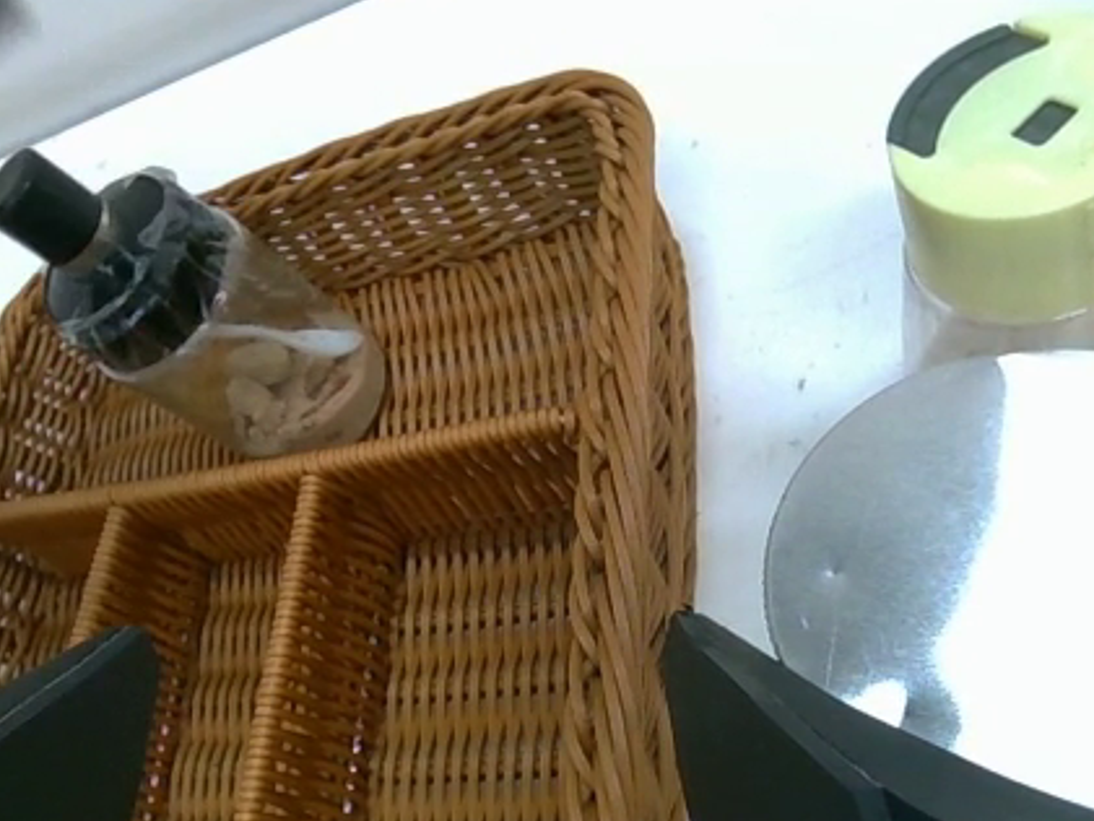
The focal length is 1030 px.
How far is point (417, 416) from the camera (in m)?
0.36
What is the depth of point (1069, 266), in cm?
18.1
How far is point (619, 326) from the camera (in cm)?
26.2
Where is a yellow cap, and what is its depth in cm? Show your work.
Pixel: (1035, 136)
Edges: (1034, 19), (1034, 320)
Size in the image = 320 - 19 = 301 px
Real size: about 5.5 cm
Distance = focal length * real size / size in the image = 1030 * 5.5 / 301 = 18.8 cm
